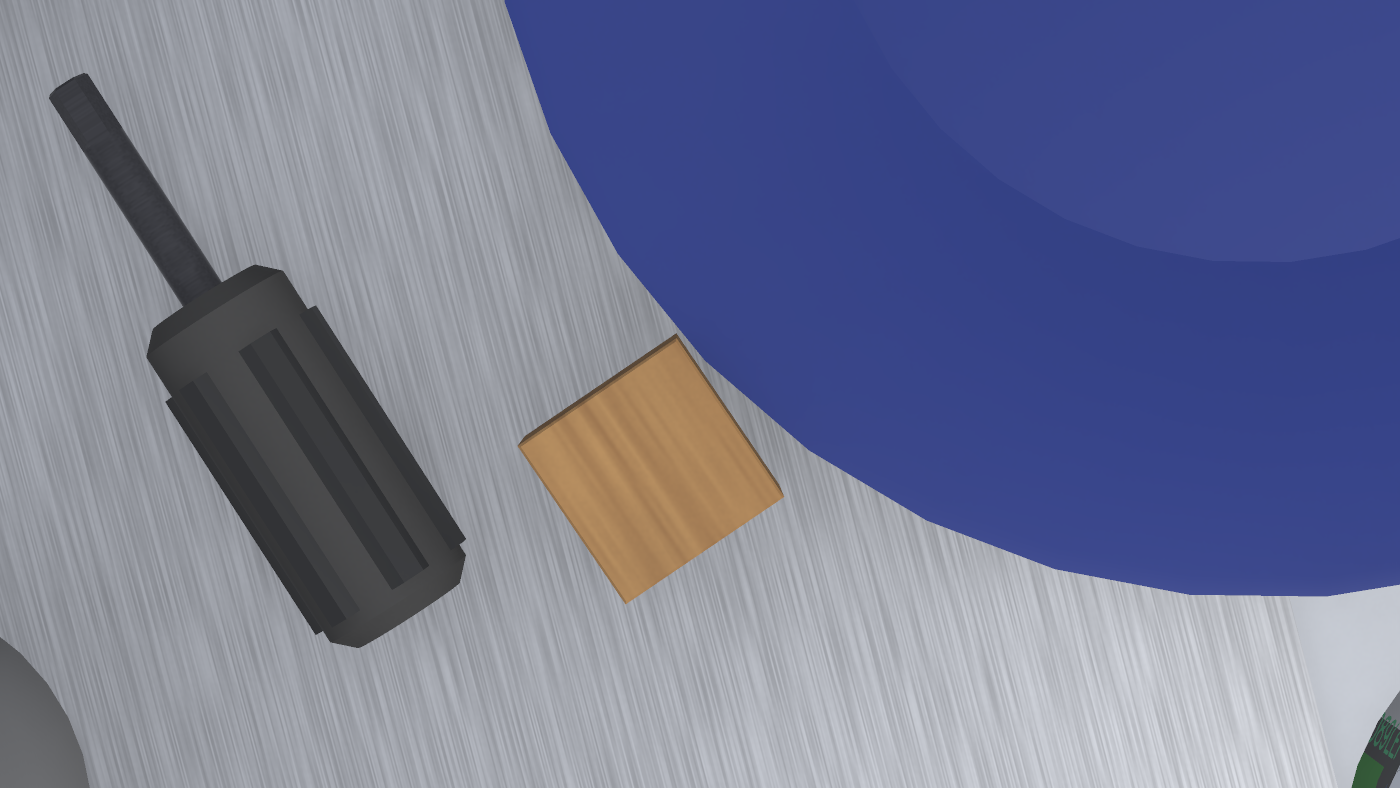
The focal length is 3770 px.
How far away does the screwdriver @ column 281, row 416 sit from the point where this was shot?
55.2 centimeters
Estimate how far from the lens the block @ column 650, row 468 is.
55.0 centimeters
If I'm looking through this camera, how far away is the spot at column 1142, row 217?
57.3 centimeters
